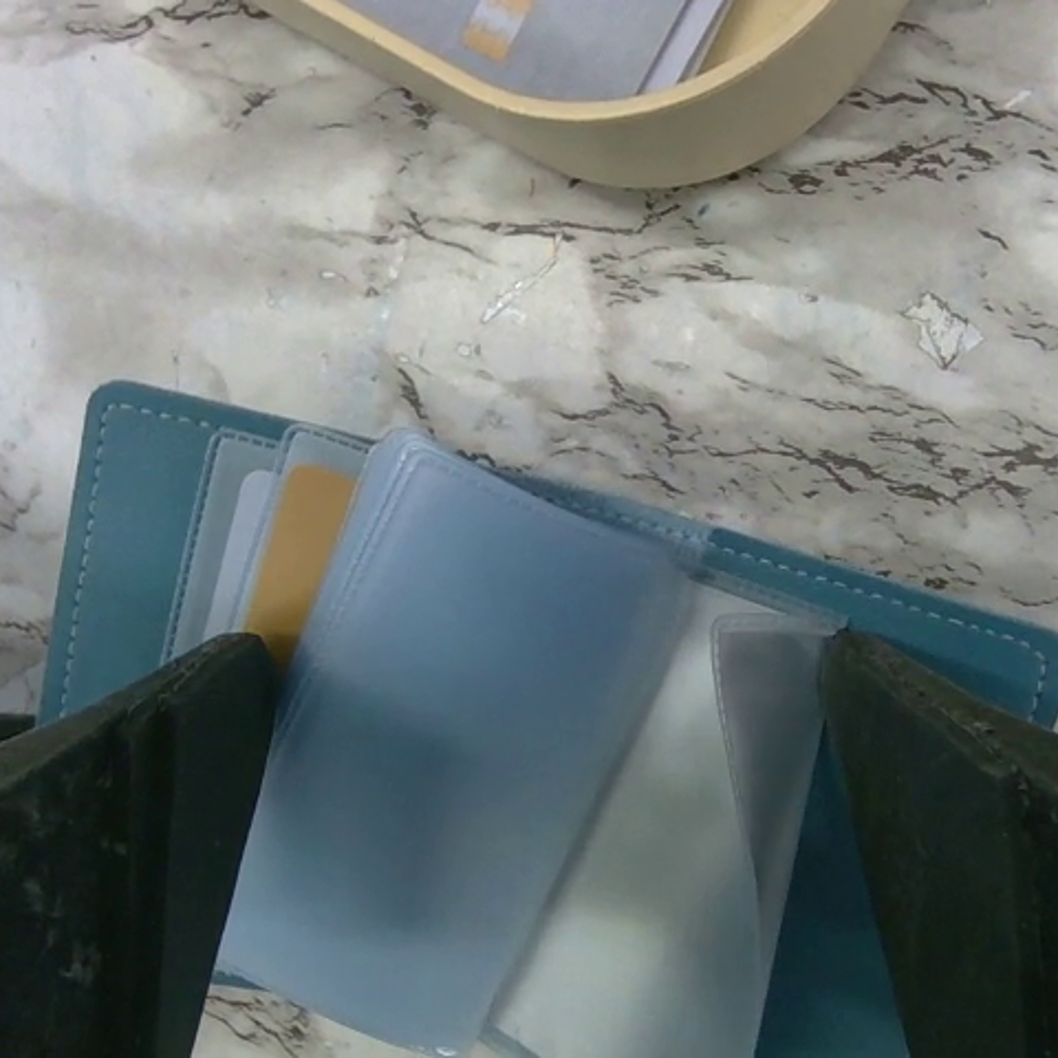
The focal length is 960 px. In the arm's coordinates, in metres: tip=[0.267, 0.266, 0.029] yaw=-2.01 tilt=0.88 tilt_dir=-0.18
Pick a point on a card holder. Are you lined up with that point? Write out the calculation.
Card holder: at (494, 622)
Where the gripper would land, going straight down: (547, 655)
Gap right in the image ≈ -0.003 m
Gap up in the image ≈ 0.007 m
Image right, in the arm's axes = (cos(yaw), sin(yaw)) = (cos(-2.01), sin(-2.01)) = (-0.425, -0.905)
Image up, in the arm's axes = (-sin(yaw), cos(yaw)) = (0.905, -0.425)
Move = gap right × image right + gap up × image up = -0.003 × (-0.425, -0.905) + 0.007 × (0.905, -0.425) = (0.008, 0.000) m
New position = tip + move = (0.267, 0.266) + (0.008, 0.000) = (0.275, 0.266) m
Distance to move = √(0.008² + 0.000²) = 0.008 m
Lined up (within 0.02 m)? 0.008 < 0.02, so yes
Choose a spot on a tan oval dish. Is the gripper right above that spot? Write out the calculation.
Tan oval dish: at (668, 137)
Where the gripper would land, going straight down: (547, 655)
Gap right in the image ≈ 0.024 m
Gap up in the image ≈ 0.072 m
Image right, in the arm's axes = (cos(yaw), sin(yaw)) = (cos(-2.01), sin(-2.01)) = (-0.425, -0.905)
Image up, in the arm's axes = (-sin(yaw), cos(yaw)) = (0.905, -0.425)
Move = gap right × image right + gap up × image up = 0.024 × (-0.425, -0.905) + 0.072 × (0.905, -0.425) = (0.055, -0.052) m
New position = tip + move = (0.267, 0.266) + (0.055, -0.052) = (0.322, 0.214) m
Distance to move = √(0.055² + (-0.052)²) = 0.076 m
Lined up (within 0.02 m)? 0.076 ≥ 0.02, so no
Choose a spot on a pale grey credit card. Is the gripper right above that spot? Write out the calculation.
Pale grey credit card: at (558, 49)
Where the gripper would land, going straight down: (547, 655)
Gap right in the image ≈ 0.002 m
Gap up in the image ≈ 0.094 m
Image right, in the arm's axes = (cos(yaw), sin(yaw)) = (cos(-2.01), sin(-2.01)) = (-0.425, -0.905)
Image up, in the arm's axes = (-sin(yaw), cos(yaw)) = (0.905, -0.425)
Move = gap right × image right + gap up × image up = 0.002 × (-0.425, -0.905) + 0.094 × (0.905, -0.425) = (0.084, -0.042) m
New position = tip + move = (0.267, 0.266) + (0.084, -0.042) = (0.351, 0.224) m
Distance to move = √(0.084² + (-0.042)²) = 0.094 m
Lined up (within 0.02 m)? 0.094 ≥ 0.02, so no
